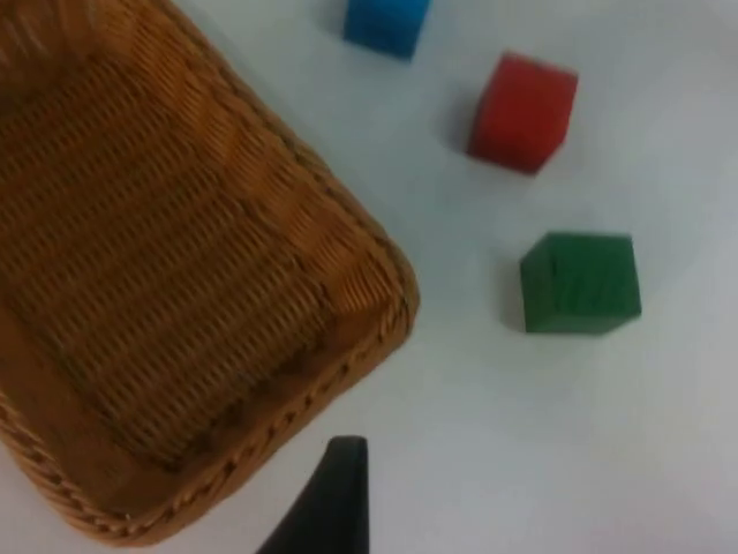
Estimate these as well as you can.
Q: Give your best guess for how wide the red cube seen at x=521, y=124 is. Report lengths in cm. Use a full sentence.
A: From the image, the width of the red cube seen at x=521, y=124 is estimated at 5.6 cm.
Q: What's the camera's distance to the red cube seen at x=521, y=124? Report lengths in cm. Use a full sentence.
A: In camera coordinates, the red cube seen at x=521, y=124 has a depth of 41.8 cm.
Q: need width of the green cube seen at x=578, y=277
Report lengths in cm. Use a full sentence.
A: The width across the green cube seen at x=578, y=277 works out to 6.7 cm.
